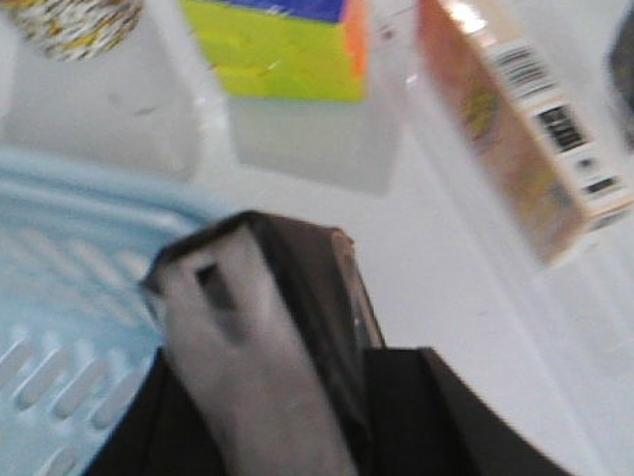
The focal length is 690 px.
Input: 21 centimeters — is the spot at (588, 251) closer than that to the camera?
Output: no
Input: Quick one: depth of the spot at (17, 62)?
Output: ~43.8 centimeters
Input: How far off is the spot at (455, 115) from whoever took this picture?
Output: ~39.9 centimeters
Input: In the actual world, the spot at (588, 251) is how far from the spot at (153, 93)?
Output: ~27.2 centimeters
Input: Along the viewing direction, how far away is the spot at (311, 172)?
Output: ~40.8 centimeters
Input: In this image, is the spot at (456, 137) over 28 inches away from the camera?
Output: no
